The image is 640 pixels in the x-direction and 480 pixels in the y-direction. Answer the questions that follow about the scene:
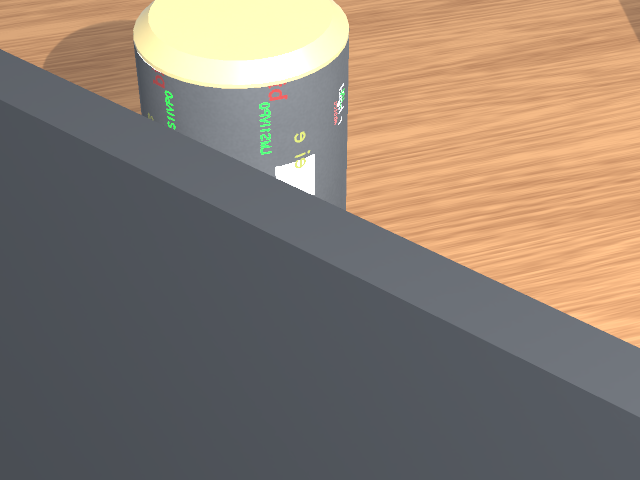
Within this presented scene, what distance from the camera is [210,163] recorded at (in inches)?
7.28

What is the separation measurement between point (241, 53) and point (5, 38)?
0.301 meters

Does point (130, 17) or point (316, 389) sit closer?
point (316, 389)

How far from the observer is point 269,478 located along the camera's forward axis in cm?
20.8

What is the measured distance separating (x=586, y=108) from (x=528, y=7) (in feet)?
0.287

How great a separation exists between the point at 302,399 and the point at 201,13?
5.38 inches

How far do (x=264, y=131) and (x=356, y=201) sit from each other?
173 millimetres

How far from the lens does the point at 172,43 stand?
285 mm

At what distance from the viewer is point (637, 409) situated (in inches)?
5.75

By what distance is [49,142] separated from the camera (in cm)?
19.6

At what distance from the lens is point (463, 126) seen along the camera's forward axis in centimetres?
49.7

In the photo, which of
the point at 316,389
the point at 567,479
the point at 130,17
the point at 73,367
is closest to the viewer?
the point at 567,479

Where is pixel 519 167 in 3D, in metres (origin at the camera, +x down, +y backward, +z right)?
(-0.028, -0.475, 0.078)

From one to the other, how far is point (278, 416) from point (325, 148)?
118mm

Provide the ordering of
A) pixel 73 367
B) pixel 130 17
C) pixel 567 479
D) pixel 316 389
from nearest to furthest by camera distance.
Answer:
1. pixel 567 479
2. pixel 316 389
3. pixel 73 367
4. pixel 130 17

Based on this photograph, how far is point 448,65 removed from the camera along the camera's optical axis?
534 mm

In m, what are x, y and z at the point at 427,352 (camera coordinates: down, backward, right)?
(0.015, -0.164, 0.014)

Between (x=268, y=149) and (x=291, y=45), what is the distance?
25 mm

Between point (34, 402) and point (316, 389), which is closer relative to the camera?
point (316, 389)

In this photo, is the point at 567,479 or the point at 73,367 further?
the point at 73,367

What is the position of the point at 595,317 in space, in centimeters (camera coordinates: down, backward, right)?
(2.6, -40.9, 9.3)

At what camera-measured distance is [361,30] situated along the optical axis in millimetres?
557

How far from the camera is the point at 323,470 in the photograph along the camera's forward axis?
195 millimetres
